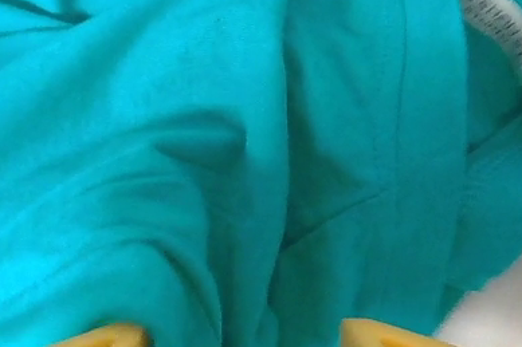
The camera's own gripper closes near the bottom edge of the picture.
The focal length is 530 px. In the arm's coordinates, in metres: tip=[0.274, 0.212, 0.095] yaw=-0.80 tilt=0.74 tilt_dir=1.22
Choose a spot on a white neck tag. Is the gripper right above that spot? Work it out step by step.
White neck tag: at (499, 14)
Where the gripper would land: (321, 313)
Error right in the image ≈ 0.053 m
Error up in the image ≈ 0.083 m
Image right, in the arm's axes = (cos(yaw), sin(yaw)) = (cos(-0.80), sin(-0.80)) = (0.697, -0.717)
Image up, in the arm's axes = (-sin(yaw), cos(yaw)) = (0.717, 0.697)
Move = error right · image right + error up · image up = 0.053 · (0.697, -0.717) + 0.083 · (0.717, 0.697) = (0.096, 0.020) m
Goal = tip + move = (0.274, 0.212) + (0.096, 0.020) = (0.370, 0.232) m
Distance to move = √(0.096² + 0.020²) = 0.098 m
Lined up (within 0.02 m)? 0.098 ≥ 0.02, so no
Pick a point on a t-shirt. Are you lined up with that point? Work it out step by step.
T-shirt: at (150, 114)
Where the gripper would land: (321, 313)
Error right in the image ≈ -0.038 m
Error up in the image ≈ 0.053 m
Image right, in the arm's axes = (cos(yaw), sin(yaw)) = (cos(-0.80), sin(-0.80)) = (0.697, -0.717)
Image up, in the arm's axes = (-sin(yaw), cos(yaw)) = (0.717, 0.697)
Move = error right · image right + error up · image up = -0.038 · (0.697, -0.717) + 0.053 · (0.717, 0.697) = (0.012, 0.064) m
Goal = tip + move = (0.274, 0.212) + (0.012, 0.064) = (0.286, 0.276) m
Distance to move = √(0.012² + 0.064²) = 0.065 m
Lined up (within 0.02 m)? 0.065 ≥ 0.02, so no
